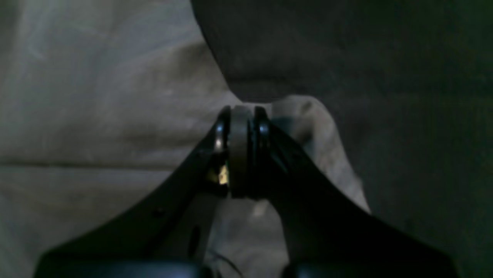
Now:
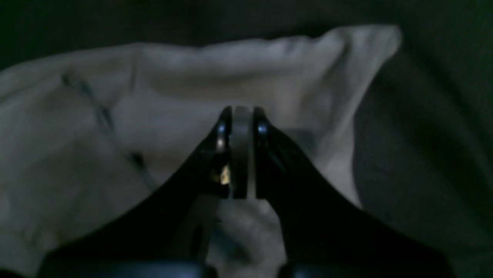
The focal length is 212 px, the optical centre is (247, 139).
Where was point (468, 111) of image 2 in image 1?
[464, 253]
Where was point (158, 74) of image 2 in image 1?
hidden
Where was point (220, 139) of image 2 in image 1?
on the gripper
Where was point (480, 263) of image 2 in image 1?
out of view
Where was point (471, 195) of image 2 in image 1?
out of view
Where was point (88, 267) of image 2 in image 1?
on the gripper
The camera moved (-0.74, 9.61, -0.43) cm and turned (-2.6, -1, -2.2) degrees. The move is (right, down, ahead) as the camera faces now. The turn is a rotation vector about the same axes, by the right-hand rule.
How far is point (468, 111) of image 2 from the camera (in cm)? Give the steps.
In image 1: (464, 253)
Lens distortion: too large to triangulate
Depth ≈ 14.5 cm
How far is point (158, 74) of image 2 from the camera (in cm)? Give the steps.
In image 1: hidden, so can't triangulate
Depth ≈ 14.3 cm
